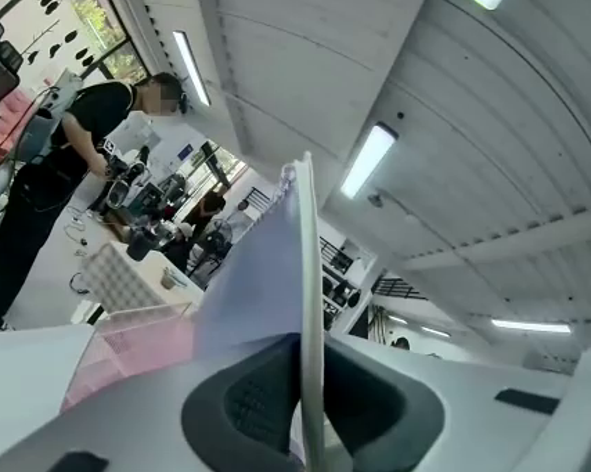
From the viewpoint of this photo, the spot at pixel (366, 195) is 282.7 cm away.
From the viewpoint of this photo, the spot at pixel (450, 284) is 317.0 cm away.
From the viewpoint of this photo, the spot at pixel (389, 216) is 287.6 cm away.
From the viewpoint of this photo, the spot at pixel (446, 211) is 199.2 cm away.
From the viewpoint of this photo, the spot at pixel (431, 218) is 225.3 cm away.
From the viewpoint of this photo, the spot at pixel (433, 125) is 135.5 cm away.
